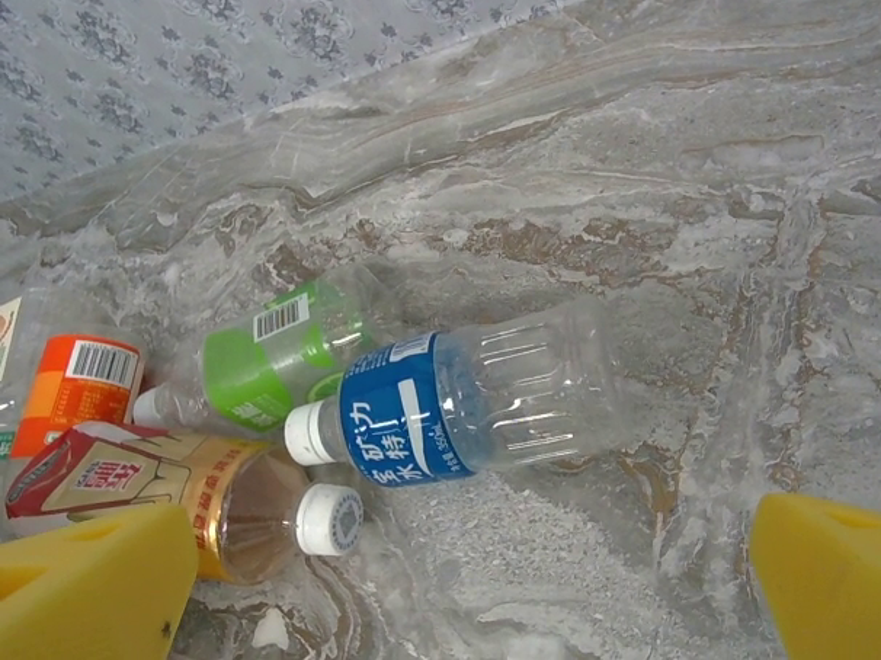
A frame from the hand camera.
In standard image coordinates, where y grows downward, which of the white cap seen at column 330, row 510 or the blue-labelled bottle seen at column 433, row 406 has the smaller y value? Answer: the blue-labelled bottle
Discarding the one that sits higher in the picture, which of the blue-labelled bottle seen at column 433, row 406 or the white cap seen at column 330, row 510 is kept? Answer: the white cap
